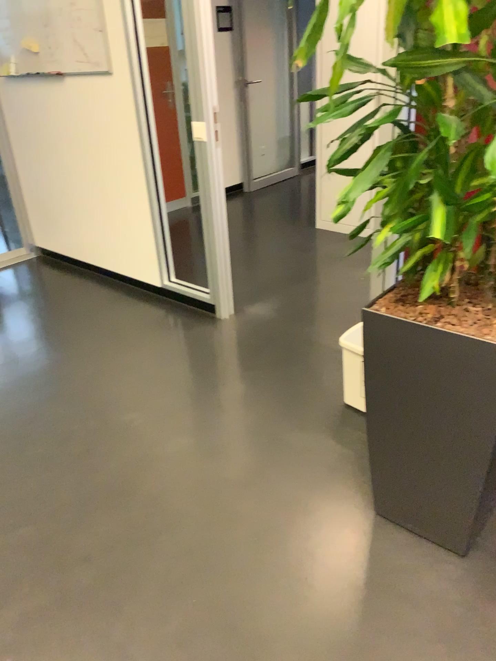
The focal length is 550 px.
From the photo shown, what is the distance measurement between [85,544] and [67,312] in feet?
6.19

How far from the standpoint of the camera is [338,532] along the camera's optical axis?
173 centimetres

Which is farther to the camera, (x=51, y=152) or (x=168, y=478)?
(x=51, y=152)

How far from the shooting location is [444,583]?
1.55m

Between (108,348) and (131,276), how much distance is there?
2.44ft

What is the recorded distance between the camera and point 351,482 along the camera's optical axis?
6.30 ft

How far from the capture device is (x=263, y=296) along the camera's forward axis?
3.38 meters

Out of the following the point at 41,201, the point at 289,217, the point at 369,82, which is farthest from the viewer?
the point at 289,217

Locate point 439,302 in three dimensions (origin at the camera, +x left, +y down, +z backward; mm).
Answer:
(-504, -56, -1443)

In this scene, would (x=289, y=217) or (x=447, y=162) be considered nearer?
(x=447, y=162)

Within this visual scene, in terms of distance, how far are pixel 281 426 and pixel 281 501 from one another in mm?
419

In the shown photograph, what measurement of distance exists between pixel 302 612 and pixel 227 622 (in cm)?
20

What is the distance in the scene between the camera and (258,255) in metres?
4.06

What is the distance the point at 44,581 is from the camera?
1.64 m

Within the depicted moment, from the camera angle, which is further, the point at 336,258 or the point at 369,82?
the point at 336,258

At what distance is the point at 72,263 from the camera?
411cm

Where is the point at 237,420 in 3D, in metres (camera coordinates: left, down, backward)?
(0.04, 0.41, -2.30)

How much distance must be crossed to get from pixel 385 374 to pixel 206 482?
82 cm

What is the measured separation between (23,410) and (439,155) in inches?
79.5

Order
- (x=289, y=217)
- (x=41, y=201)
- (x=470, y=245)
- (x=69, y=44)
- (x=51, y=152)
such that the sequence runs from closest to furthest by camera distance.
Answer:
(x=470, y=245)
(x=69, y=44)
(x=51, y=152)
(x=41, y=201)
(x=289, y=217)

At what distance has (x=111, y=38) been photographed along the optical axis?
2.89 m

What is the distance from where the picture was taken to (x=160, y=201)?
10.8ft

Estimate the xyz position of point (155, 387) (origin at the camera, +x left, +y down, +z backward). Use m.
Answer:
(0.43, 0.30, -2.56)
